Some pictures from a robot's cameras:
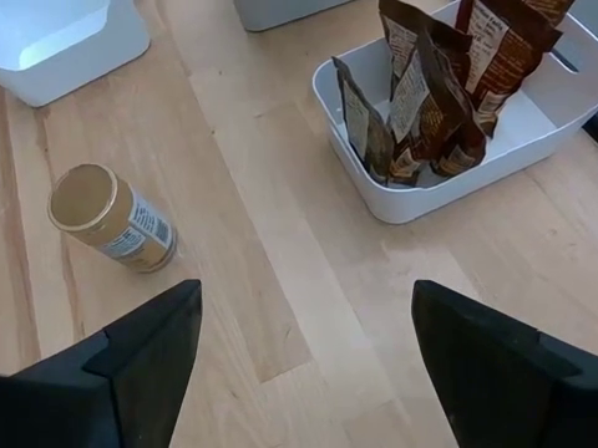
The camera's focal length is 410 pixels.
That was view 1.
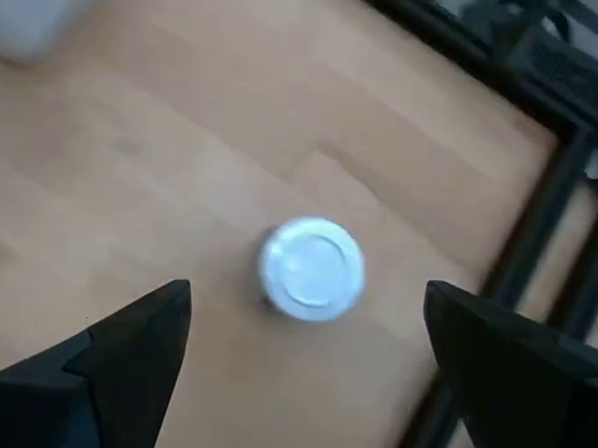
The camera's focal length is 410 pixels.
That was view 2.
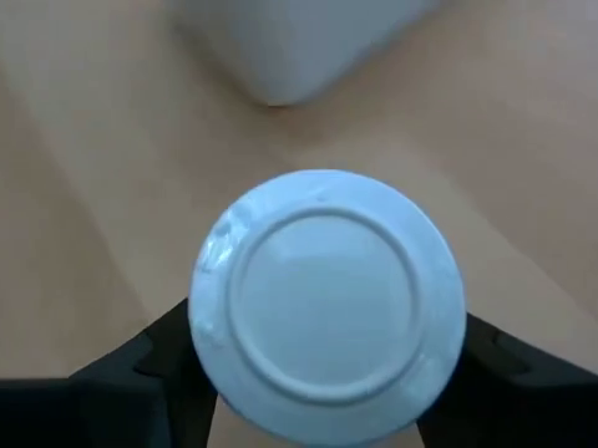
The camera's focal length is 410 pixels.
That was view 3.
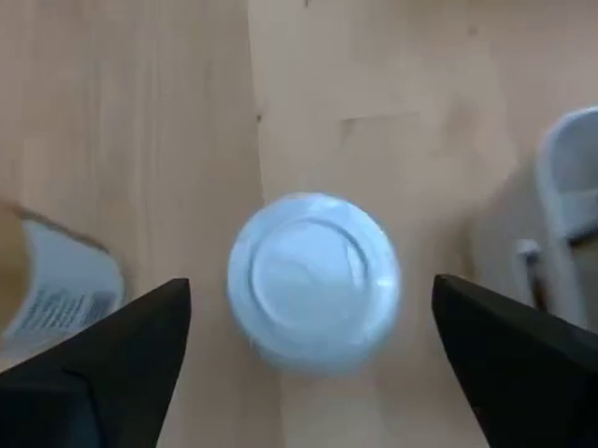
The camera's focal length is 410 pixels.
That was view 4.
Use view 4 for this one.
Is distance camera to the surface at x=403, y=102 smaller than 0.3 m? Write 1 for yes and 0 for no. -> 1
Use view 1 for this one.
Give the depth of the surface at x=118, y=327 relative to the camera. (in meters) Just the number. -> 0.072
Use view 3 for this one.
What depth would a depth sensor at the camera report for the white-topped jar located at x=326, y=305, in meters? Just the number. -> 0.067
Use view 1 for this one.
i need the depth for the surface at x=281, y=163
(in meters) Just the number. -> 0.402
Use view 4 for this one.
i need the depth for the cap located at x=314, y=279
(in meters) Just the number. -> 0.101
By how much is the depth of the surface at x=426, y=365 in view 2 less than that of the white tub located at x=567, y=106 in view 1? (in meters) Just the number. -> 0.063
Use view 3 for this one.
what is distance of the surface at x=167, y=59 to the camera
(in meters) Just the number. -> 0.225
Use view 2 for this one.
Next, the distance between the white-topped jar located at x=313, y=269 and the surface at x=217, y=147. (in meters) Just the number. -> 0.145
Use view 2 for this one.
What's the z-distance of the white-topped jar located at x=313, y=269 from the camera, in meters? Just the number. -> 0.173
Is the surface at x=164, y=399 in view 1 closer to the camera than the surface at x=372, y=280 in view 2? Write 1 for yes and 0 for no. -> 1
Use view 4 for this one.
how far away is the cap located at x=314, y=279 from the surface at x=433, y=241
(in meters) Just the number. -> 0.130
